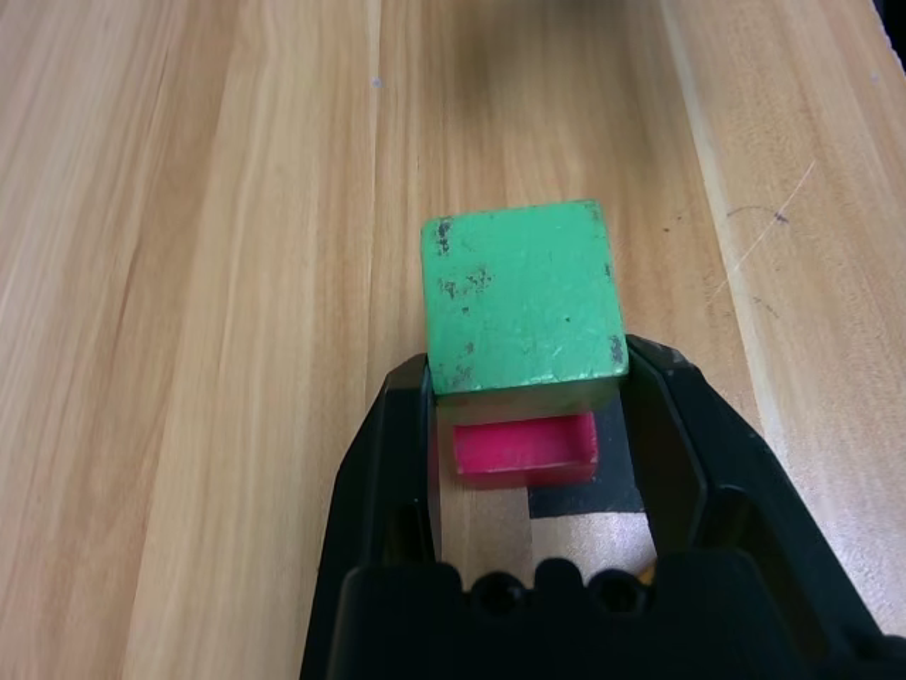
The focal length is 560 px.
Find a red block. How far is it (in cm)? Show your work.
Location: (545, 452)
Edge pixels: (457, 461), (596, 446)
Size in pixels = sqrt((596 - 457)^2 + (461 - 446)^2) = 140 px
Physical size ≈ 3.9 cm
Distance from the camera = focal length * physical size / size in pixels = 560 * 3.9 / 140 = 15.6 cm
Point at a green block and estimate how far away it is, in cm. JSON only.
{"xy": [527, 339], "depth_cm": 11.6}
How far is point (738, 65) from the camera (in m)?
0.247
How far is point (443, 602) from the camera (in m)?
0.060
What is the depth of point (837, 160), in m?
0.223
